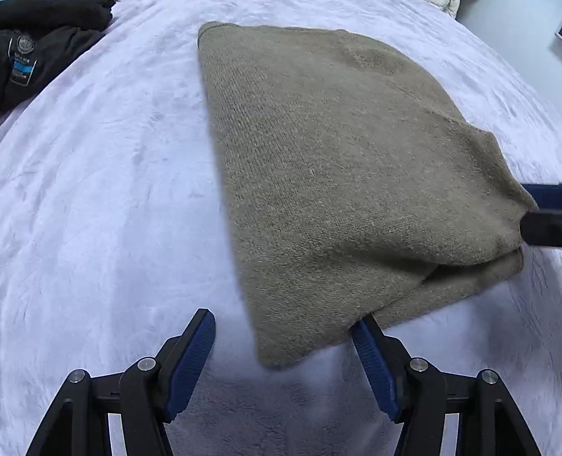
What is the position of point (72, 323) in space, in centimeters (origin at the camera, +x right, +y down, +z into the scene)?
(-12.3, 5.3, 10.7)

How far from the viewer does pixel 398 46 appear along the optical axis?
0.888 ft

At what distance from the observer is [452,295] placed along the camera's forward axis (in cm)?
12.5

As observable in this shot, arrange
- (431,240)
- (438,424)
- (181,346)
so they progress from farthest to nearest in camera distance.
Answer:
(431,240) → (181,346) → (438,424)

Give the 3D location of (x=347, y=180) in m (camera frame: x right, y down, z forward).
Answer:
(0.034, -0.024, 0.127)

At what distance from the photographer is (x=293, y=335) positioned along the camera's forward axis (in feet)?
0.363

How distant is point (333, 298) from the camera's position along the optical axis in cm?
11.3

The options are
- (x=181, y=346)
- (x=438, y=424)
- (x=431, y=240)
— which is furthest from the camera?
(x=431, y=240)

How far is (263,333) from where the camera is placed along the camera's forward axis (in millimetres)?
112

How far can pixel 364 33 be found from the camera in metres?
0.282

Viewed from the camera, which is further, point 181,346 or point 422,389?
point 181,346

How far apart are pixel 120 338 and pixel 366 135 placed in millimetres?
183

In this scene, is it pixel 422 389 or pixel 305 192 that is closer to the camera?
pixel 422 389

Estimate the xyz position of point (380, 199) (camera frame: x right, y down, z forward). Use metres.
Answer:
(0.050, -0.015, 0.123)

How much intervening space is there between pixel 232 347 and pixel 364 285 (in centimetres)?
7.0

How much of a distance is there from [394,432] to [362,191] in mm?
131

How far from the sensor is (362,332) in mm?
101

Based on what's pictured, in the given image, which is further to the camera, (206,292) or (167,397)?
(206,292)

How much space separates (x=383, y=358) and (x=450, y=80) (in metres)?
0.347

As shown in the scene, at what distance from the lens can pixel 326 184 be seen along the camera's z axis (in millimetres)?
125

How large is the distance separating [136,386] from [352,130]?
163 mm

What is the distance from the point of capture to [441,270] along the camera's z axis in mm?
130
